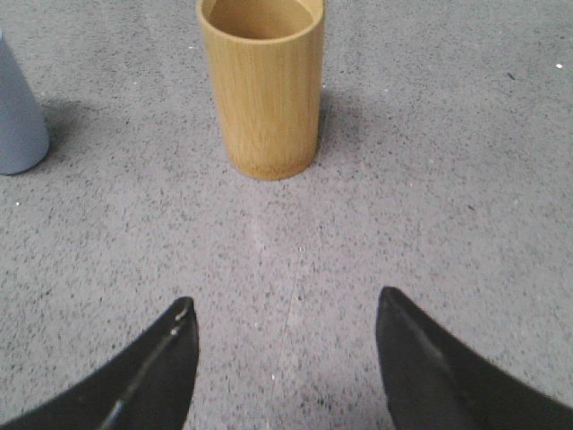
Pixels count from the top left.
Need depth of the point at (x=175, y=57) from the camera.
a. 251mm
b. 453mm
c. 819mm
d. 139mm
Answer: b. 453mm
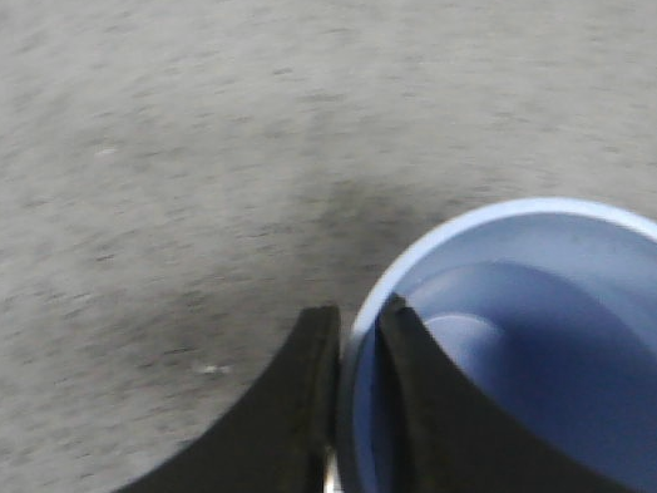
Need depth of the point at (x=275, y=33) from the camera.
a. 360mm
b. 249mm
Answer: b. 249mm
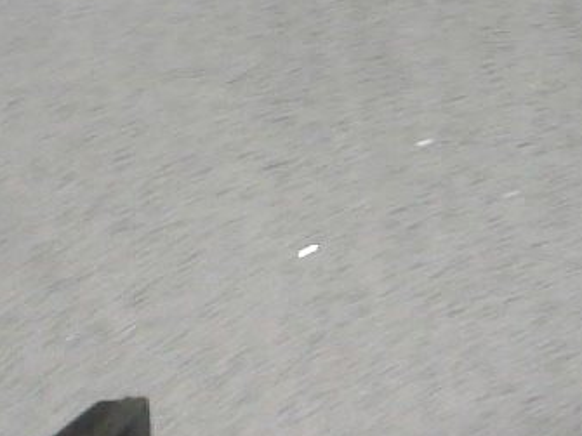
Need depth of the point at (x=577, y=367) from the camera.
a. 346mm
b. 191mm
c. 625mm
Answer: a. 346mm
